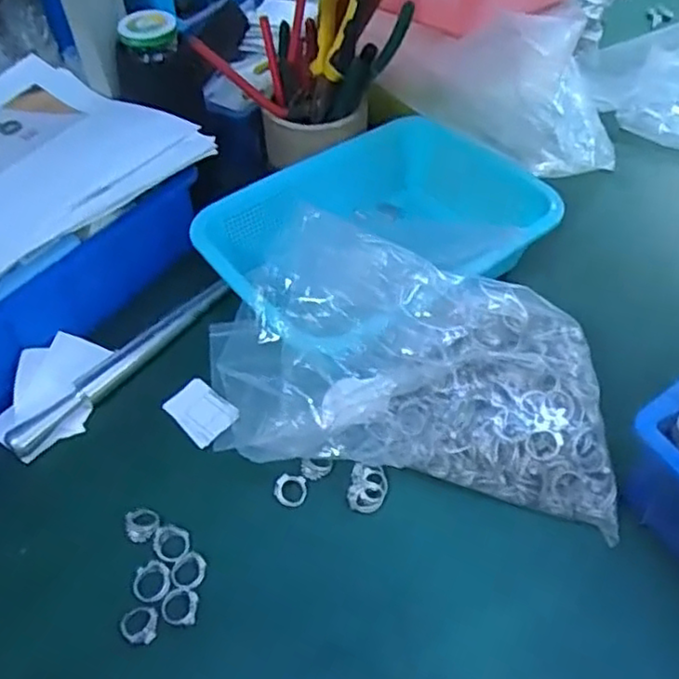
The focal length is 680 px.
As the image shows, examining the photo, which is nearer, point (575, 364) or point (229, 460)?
point (575, 364)

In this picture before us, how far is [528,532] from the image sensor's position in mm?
441

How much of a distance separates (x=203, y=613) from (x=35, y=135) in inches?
16.55

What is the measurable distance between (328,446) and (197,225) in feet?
0.711

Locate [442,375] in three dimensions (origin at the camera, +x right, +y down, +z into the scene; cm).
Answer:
(7.2, 2.5, 47.5)

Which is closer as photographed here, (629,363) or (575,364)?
(575,364)

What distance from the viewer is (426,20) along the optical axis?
2.070ft

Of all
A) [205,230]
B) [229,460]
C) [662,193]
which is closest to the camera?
[229,460]

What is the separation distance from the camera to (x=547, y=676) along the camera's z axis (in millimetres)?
398

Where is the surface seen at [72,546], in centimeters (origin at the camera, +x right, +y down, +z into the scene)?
(-18.1, 14.0, 45.9)

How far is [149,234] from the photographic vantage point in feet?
1.888

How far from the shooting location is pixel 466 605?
417mm

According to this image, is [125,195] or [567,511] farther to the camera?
[125,195]

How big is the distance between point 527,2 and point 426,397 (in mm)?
461

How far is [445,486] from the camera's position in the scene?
0.465 m

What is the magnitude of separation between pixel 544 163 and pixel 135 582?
462mm

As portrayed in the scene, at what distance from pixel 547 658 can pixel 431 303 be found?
8.91 inches

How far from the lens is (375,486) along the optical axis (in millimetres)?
465

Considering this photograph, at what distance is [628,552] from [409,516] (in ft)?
0.460

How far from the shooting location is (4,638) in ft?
1.368

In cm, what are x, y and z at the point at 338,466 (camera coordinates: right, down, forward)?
(-0.1, 9.0, 48.4)

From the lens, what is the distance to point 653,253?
64.3 cm

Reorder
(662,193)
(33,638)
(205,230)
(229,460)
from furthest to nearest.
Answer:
(662,193)
(205,230)
(229,460)
(33,638)
